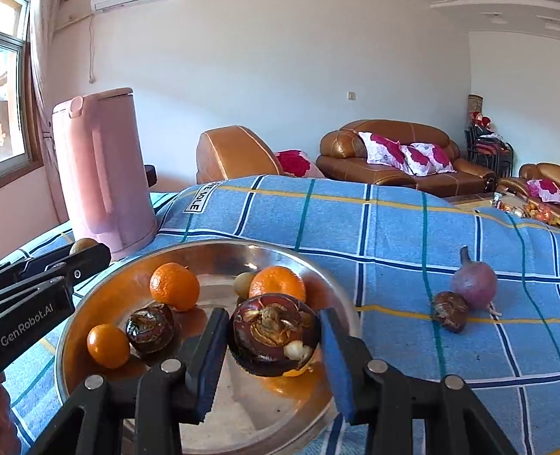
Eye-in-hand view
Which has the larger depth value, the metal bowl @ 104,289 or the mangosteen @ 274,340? the metal bowl
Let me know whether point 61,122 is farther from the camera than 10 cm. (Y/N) Y
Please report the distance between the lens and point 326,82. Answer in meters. 2.415 m
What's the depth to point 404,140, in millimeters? 2590 mm
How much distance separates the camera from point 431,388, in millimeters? 64 mm
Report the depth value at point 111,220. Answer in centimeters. 29.3 cm
